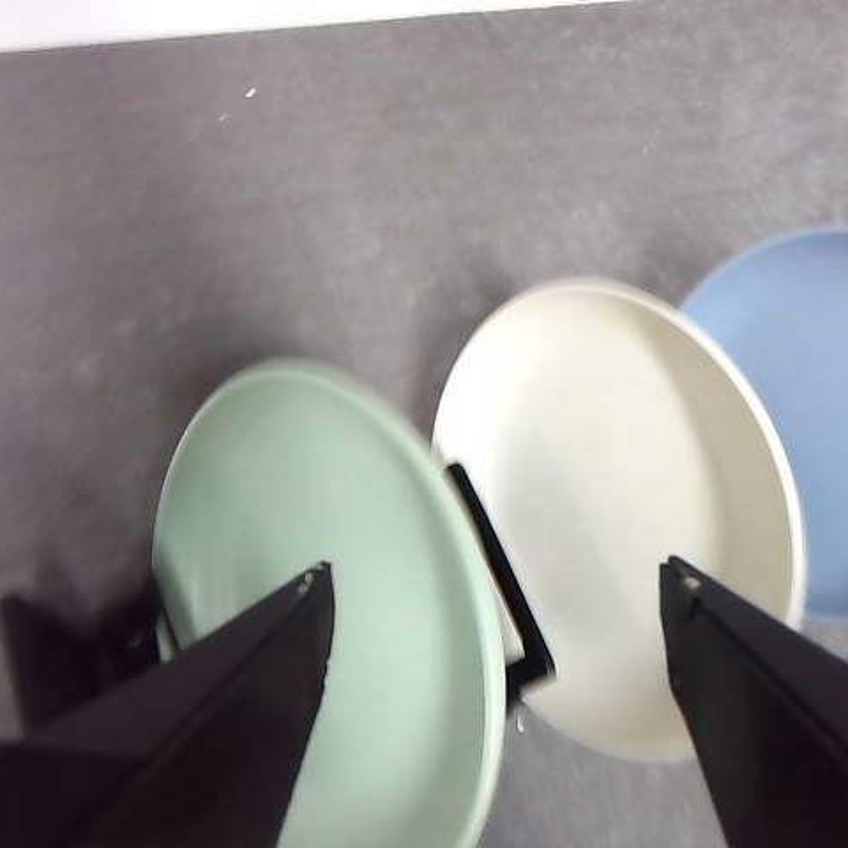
Question: Left or right: which way must the jaws travel to line up with the cream-white plate at (629, 493)?
[A] left [B] right
Answer: B

Question: Would the gripper still be short of the cream-white plate at (629, 493) after advancing 9.6 cm in the direction it points?
[A] No [B] Yes
Answer: B

